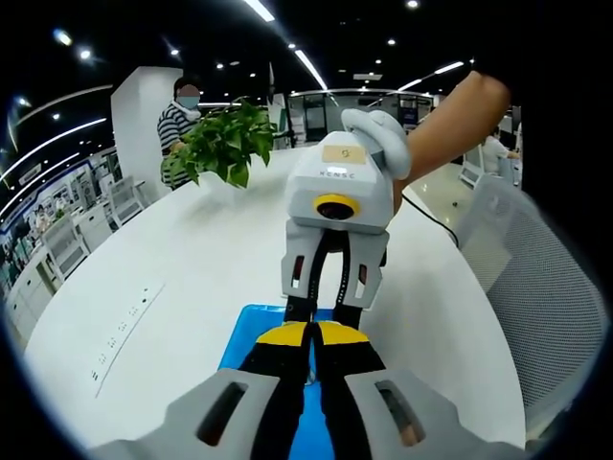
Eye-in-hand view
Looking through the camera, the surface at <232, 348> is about 16cm away.
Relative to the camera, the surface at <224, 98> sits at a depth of 406cm.
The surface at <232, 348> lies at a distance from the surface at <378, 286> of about 15cm.
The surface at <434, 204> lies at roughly 222cm from the camera.
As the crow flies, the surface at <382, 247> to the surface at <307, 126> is 623cm.
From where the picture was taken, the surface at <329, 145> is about 12cm away.
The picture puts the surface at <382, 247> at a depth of 16cm.
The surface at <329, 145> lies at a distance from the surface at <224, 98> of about 566cm.
